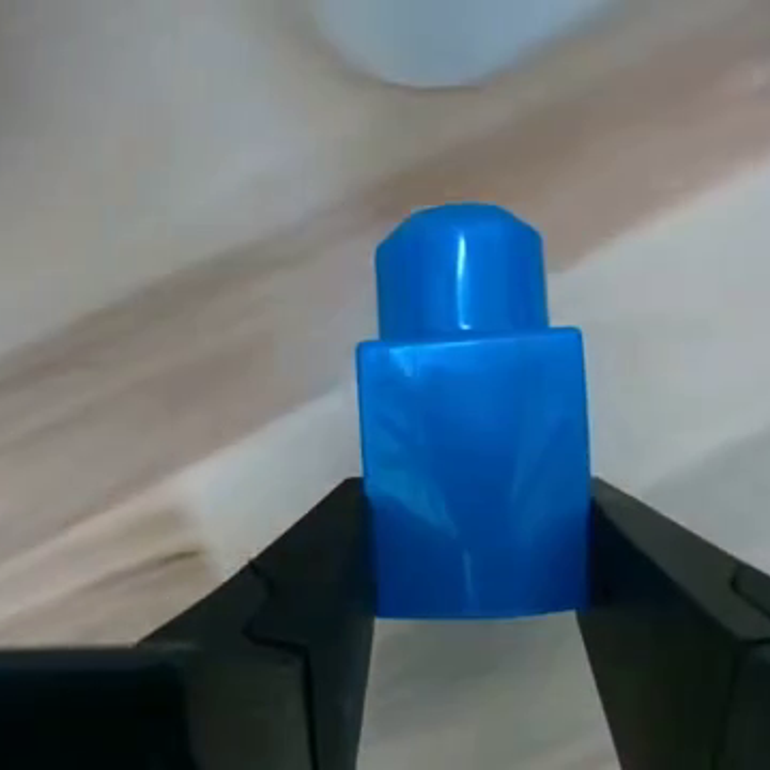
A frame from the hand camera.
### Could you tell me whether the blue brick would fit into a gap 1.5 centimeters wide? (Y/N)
N

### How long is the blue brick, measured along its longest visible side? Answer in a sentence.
The physical length of the blue brick comes to roughly 5.5 centimeters.

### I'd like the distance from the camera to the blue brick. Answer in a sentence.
The camera depth at the blue brick is 9.0 centimeters.

